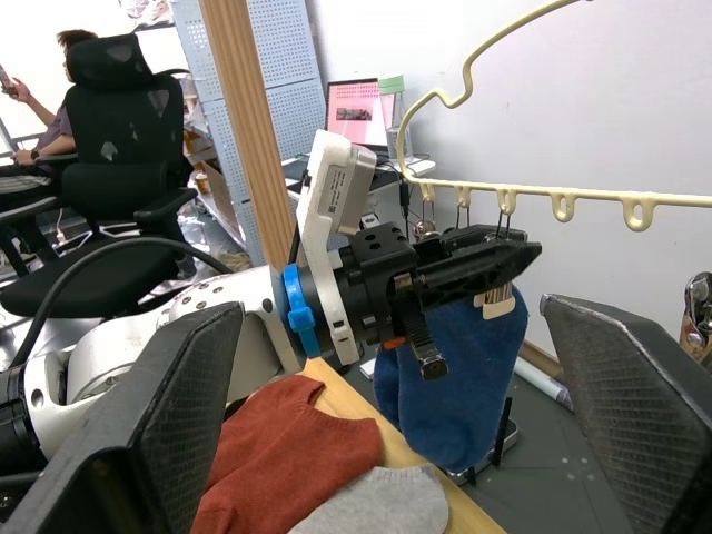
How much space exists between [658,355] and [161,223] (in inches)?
52.90

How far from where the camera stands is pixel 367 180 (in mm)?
194

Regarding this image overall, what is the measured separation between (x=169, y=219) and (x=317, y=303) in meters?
1.190

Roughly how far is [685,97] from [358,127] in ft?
2.743

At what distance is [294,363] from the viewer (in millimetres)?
218

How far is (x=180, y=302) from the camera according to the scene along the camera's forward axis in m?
0.217

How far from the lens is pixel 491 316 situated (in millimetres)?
254

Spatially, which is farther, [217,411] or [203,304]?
[203,304]

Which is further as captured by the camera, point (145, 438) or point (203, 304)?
point (203, 304)

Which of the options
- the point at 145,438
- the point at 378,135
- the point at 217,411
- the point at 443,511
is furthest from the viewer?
the point at 378,135

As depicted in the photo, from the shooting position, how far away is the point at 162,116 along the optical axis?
4.672 ft

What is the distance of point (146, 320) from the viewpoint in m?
0.218

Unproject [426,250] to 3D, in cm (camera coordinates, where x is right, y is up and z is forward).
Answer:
(3.9, 0.8, 24.8)

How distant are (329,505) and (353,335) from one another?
0.676 ft

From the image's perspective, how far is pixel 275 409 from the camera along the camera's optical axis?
0.447 metres

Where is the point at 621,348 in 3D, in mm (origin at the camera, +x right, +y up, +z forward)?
(46, -15, 76)

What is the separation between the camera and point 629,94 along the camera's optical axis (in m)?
0.786

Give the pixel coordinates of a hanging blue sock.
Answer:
[450,377]
